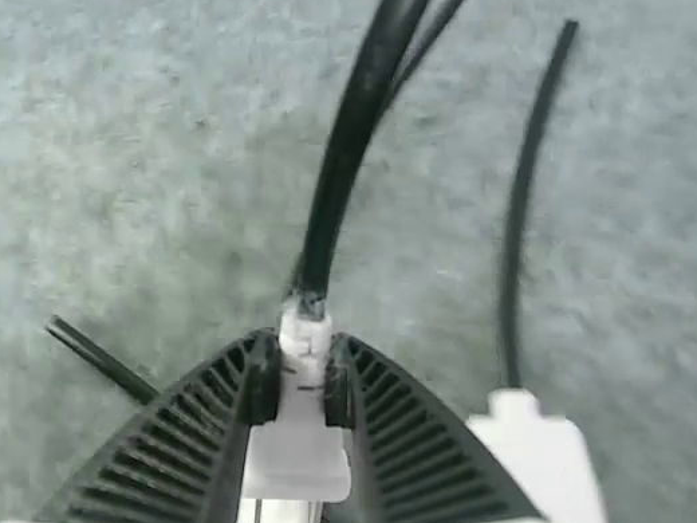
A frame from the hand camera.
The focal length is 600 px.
Please tell me the depth of point column 130, row 322 as seen from the camera.
A: 36 centimeters B: 19 centimeters
B
Which is the closer of the two, the white outlet socket @ column 551, row 474 or point column 109, row 259?
A: the white outlet socket @ column 551, row 474 B: point column 109, row 259
A
Which has the larger depth value, the small white two-prong plug @ column 299, row 445 or point column 630, row 247?
A: point column 630, row 247 B: the small white two-prong plug @ column 299, row 445
A
Depth estimate for point column 291, row 447, please.
A: 12 centimeters B: 19 centimeters
A
How far away does point column 465, row 280 sit from the point where this was shot?
A: 18 centimeters B: 32 centimeters
A
